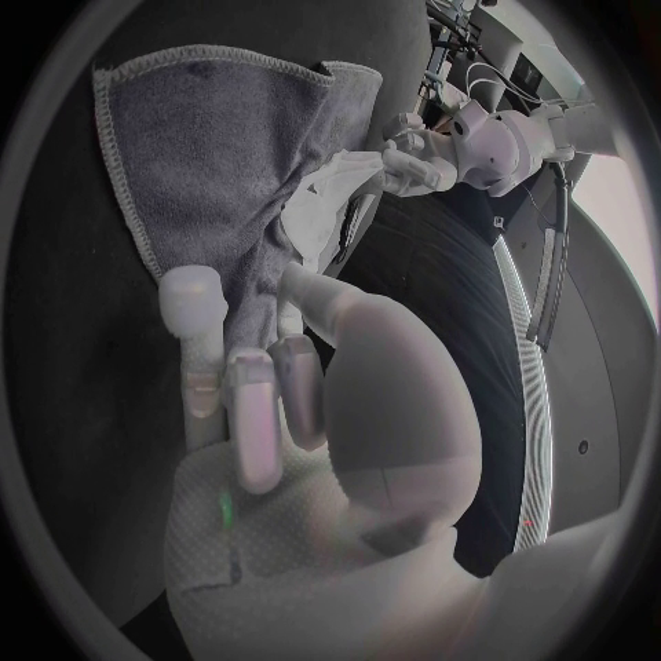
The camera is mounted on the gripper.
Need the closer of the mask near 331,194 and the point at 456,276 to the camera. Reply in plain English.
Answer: Between the mask near 331,194 and the point at 456,276, the one more in the foreground is the mask near 331,194.
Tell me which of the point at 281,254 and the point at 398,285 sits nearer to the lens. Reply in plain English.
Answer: Of the point at 281,254 and the point at 398,285, the shallower in depth is the point at 281,254.
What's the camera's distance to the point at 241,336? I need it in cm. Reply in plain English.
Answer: From the viewpoint of this photo, the point at 241,336 is 18 cm away.
